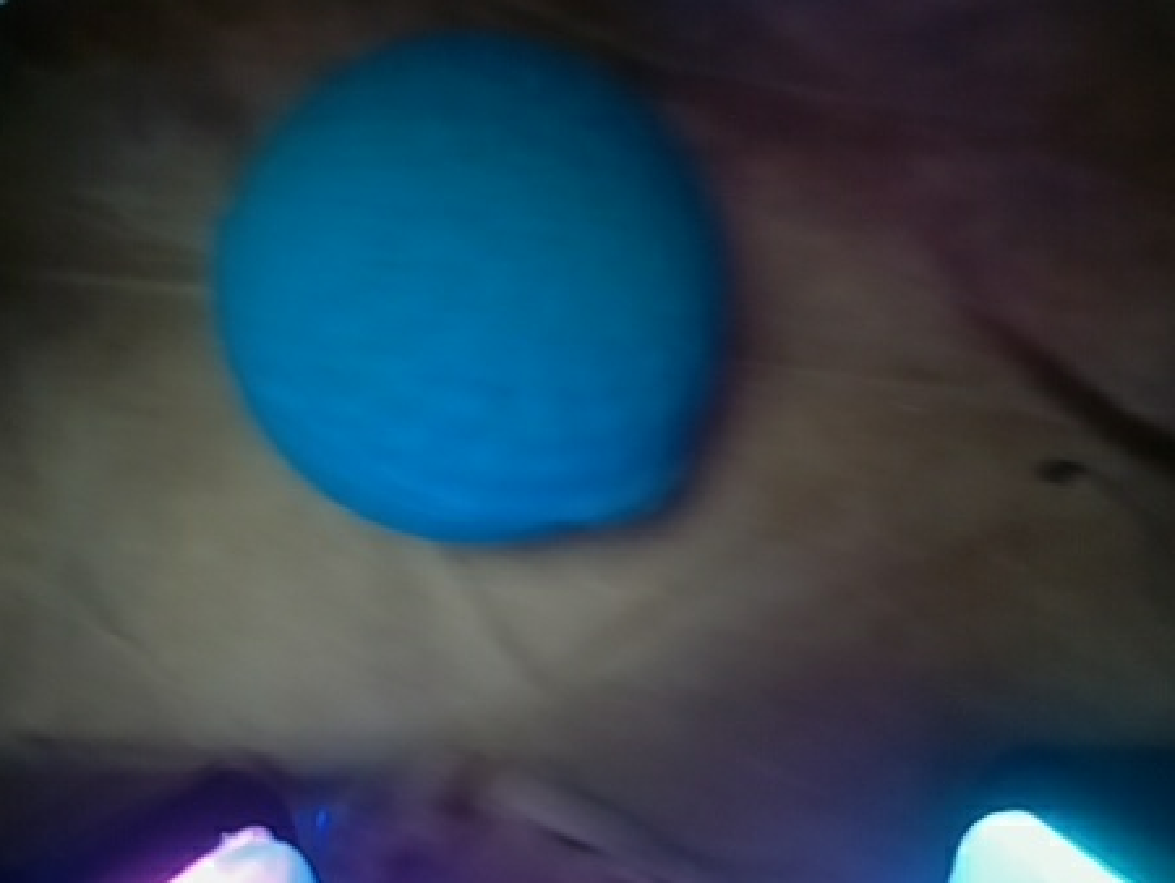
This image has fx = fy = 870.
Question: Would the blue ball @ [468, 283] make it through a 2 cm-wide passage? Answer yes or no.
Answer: no

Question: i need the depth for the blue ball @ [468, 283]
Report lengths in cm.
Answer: Its depth is about 6.0 cm.

